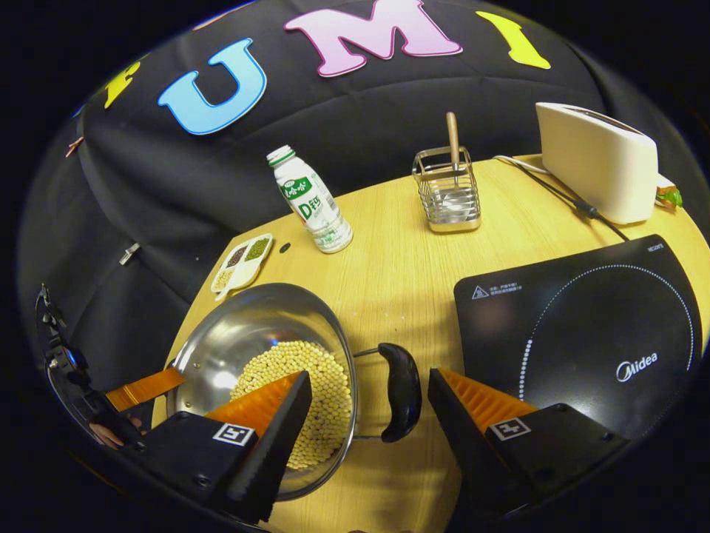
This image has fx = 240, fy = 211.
[INFO] the surface at (x=430, y=438) depth from viewpoint: 14 cm.
[INFO] viewer distance to the surface at (x=548, y=335): 12 cm.
[INFO] spatial distance the surface at (x=449, y=104) to the surface at (x=548, y=335): 60 cm.
[INFO] dist the surface at (x=508, y=273) to the surface at (x=430, y=438): 18 cm.
[INFO] nearer the camera, the surface at (x=449, y=104) or the surface at (x=253, y=232): The surface at (x=449, y=104).
[INFO] viewer distance to the surface at (x=444, y=444): 13 cm.
